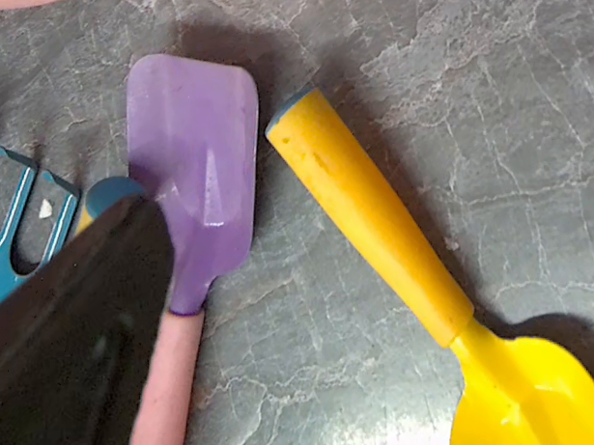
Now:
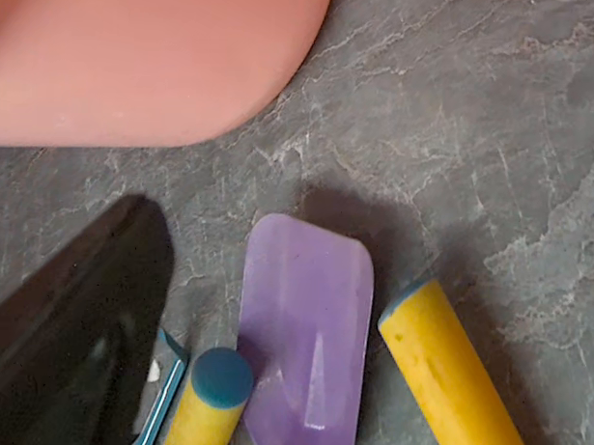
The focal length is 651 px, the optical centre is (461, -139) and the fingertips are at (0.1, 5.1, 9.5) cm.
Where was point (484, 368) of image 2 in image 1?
[366, 152]
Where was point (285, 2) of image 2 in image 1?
out of view
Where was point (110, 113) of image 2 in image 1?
out of view
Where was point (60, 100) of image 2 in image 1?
out of view
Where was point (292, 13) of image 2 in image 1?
out of view
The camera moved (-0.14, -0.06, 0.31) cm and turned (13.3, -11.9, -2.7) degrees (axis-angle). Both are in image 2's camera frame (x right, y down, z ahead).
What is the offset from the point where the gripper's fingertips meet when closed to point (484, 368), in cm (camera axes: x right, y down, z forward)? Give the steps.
Match in image 1: (366, 152)
Lens distortion: small, but non-square pixels can throw off triangulation
Estimated depth ≈ 24.4 cm
Right of the camera ≈ 0.9 cm
Down from the camera ≈ 17.8 cm
From the fingertips = (right, down, depth) − fingertips = (0.9, 17.8, 24.4) − (0.1, 5.1, 9.5) = (0.8, 12.7, 14.9) cm
Would closing now pinch that exact spot? no
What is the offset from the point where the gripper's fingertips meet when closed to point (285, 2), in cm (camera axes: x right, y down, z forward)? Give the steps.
Match in image 1: out of view, so can't triangulate
Estimated depth ≈ 30.1 cm
Right of the camera ≈ -8.2 cm
Down from the camera ≈ 6.1 cm
From the fingertips = (right, down, depth) − fingertips = (-8.2, 6.1, 30.1) − (0.1, 5.1, 9.5) = (-8.3, 1.0, 20.6) cm
Would closing now pinch that exact spot? no
